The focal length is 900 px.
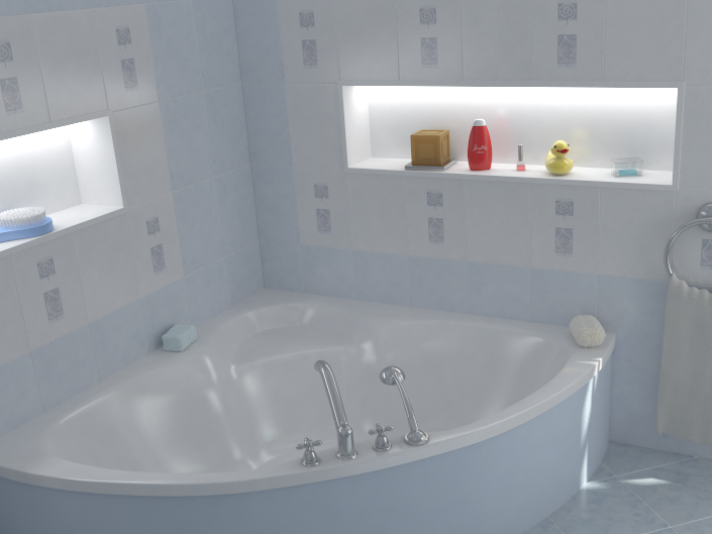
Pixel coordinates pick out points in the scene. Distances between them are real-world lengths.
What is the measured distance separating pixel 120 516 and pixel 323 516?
57 cm

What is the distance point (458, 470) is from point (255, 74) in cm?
185

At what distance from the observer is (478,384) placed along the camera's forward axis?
3388 millimetres

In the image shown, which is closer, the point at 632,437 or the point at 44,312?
the point at 44,312

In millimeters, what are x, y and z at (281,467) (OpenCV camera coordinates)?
(-209, 562, 2490)

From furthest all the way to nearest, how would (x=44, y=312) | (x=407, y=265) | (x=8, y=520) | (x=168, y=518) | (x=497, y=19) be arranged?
(x=407, y=265)
(x=497, y=19)
(x=44, y=312)
(x=8, y=520)
(x=168, y=518)

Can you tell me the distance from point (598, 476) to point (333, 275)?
1348 mm

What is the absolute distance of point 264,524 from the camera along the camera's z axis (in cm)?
251

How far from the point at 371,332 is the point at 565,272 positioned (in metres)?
0.79

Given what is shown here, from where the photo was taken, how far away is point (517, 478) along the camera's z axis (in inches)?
109

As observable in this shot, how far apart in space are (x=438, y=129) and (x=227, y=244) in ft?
3.21

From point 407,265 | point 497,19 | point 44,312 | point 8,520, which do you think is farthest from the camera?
point 407,265

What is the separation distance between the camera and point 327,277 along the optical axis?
378 cm

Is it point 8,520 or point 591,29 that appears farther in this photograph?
point 591,29

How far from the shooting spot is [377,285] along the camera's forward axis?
12.0 feet

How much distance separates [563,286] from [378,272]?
2.53 feet

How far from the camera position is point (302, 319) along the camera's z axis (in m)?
3.75

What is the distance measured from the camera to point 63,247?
294 cm

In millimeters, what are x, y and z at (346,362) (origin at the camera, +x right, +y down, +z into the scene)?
(-35, 376, 3494)

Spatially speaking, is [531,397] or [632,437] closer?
[531,397]

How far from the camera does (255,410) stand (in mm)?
3398

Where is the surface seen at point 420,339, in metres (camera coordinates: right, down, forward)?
(0.25, 0.28, 3.45)

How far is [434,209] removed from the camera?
3.43m
